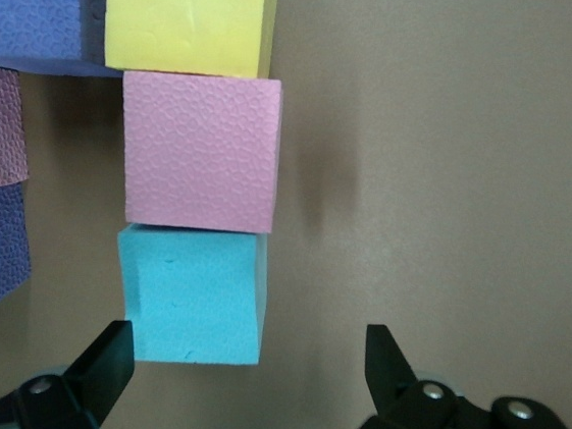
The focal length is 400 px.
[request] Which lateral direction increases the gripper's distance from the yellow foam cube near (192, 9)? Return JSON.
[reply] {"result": "right"}
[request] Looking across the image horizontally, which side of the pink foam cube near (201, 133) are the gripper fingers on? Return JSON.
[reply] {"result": "right"}
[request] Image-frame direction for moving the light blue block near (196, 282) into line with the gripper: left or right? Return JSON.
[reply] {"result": "right"}
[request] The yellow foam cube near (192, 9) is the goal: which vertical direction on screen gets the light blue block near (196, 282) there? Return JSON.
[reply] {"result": "up"}
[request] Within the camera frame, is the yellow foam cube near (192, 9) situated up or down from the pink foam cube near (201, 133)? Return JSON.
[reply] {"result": "up"}
